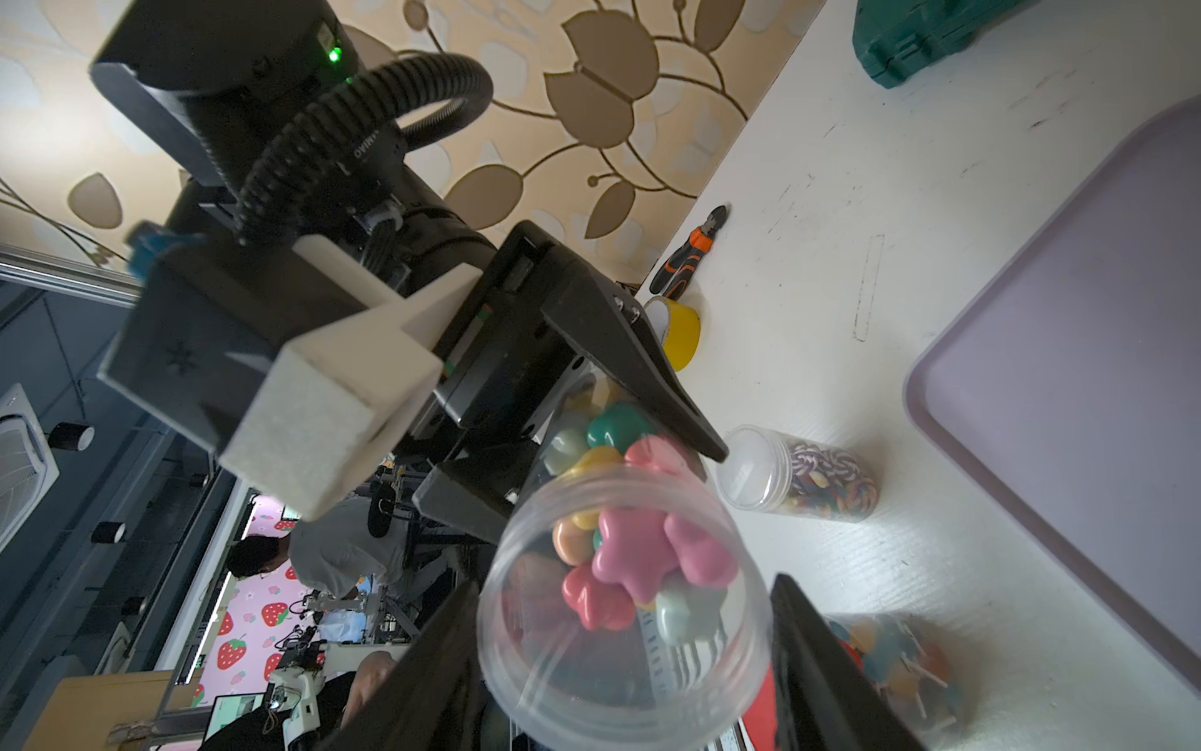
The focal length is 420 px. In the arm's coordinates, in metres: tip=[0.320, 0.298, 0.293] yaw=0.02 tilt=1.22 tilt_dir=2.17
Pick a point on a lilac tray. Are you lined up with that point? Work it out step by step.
Lilac tray: at (1053, 392)
Spot straight below the gripper: (655, 606)
Offset right in the picture ≈ 0.042 m
Offset up in the picture ≈ 0.099 m
Picture right, in the arm's axes = (cos(yaw), sin(yaw)) = (cos(0.02), sin(0.02)) = (1.000, 0.020)
Picture up, in the arm's axes = (-sin(yaw), cos(yaw)) = (-0.020, 1.000)
Move = offset right * picture right + offset up * picture up = 0.042 * (1.000, 0.020) + 0.099 * (-0.020, 1.000) = (0.040, 0.100) m
New position = tip + move = (0.320, 0.298) + (0.040, 0.100) = (0.360, 0.398) m
Distance to move = sqrt(0.040^2 + 0.100^2) = 0.108 m
Lined up (within 0.02 m)? 0.108 >= 0.02, so no
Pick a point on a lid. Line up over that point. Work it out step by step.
Lid: at (752, 475)
Spot straight below the gripper: (655, 606)
Offset right in the picture ≈ -0.091 m (as if seen from straight overhead; perspective puts the point's pixel right of the landing spot)
Offset up in the picture ≈ 0.064 m
Picture right, in the arm's axes = (cos(yaw), sin(yaw)) = (cos(0.02), sin(0.02)) = (1.000, 0.020)
Picture up, in the arm's axes = (-sin(yaw), cos(yaw)) = (-0.020, 1.000)
Move = offset right * picture right + offset up * picture up = -0.091 * (1.000, 0.020) + 0.064 * (-0.020, 1.000) = (-0.092, 0.062) m
New position = tip + move = (0.320, 0.298) + (-0.092, 0.062) = (0.228, 0.360) m
Distance to move = sqrt((-0.092)^2 + 0.062^2) = 0.111 m
Already lined up (within 0.02 m)? 0.111 >= 0.02, so no
